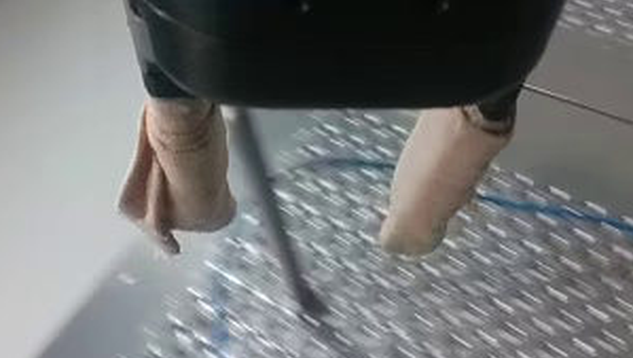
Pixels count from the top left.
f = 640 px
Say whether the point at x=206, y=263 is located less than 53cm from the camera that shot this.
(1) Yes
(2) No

(1)

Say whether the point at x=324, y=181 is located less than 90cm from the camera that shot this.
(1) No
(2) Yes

(2)

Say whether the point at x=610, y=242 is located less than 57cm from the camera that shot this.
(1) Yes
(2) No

(1)

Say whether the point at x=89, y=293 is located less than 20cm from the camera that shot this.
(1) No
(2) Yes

(1)

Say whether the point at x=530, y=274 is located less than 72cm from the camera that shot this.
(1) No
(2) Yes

(2)

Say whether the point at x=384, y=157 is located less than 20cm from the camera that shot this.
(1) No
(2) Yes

(1)

